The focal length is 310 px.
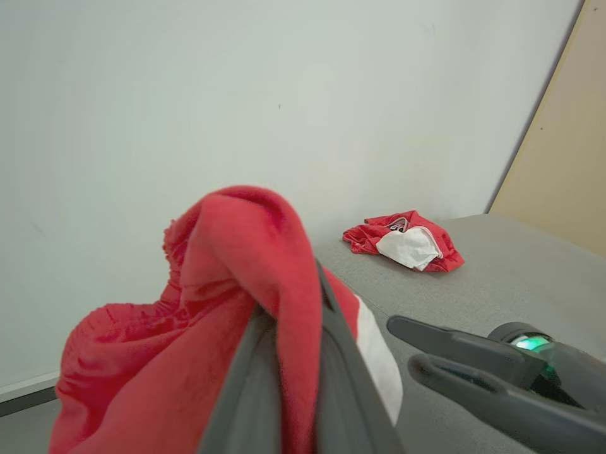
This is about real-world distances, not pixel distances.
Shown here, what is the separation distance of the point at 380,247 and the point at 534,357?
0.48m

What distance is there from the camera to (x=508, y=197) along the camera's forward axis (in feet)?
5.16

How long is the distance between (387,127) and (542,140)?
1.08 meters

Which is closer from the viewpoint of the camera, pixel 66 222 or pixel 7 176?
pixel 7 176

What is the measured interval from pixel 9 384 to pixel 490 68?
1.54 meters

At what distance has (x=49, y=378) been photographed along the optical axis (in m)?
0.53

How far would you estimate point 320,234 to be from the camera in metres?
0.88

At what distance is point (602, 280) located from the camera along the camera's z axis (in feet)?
2.48

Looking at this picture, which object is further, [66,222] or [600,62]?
[600,62]

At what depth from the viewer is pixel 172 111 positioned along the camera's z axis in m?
0.50

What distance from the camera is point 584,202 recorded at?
54.44 inches

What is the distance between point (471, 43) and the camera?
3.115ft

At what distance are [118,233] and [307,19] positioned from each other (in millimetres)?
520

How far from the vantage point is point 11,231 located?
16.42 inches

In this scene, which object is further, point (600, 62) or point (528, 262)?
point (600, 62)

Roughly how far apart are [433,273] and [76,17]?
2.281 feet

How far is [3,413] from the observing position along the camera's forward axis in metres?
0.50

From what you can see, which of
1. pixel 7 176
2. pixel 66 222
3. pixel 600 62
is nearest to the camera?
pixel 7 176

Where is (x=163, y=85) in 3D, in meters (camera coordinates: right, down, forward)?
(-0.217, -0.221, 0.476)

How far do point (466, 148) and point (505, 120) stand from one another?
304mm

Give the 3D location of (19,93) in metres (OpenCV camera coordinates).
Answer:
(-0.361, -0.172, 0.369)

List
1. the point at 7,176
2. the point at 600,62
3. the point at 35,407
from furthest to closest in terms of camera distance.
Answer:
1. the point at 600,62
2. the point at 35,407
3. the point at 7,176

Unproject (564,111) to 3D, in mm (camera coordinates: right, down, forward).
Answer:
(1174, -518, 1413)
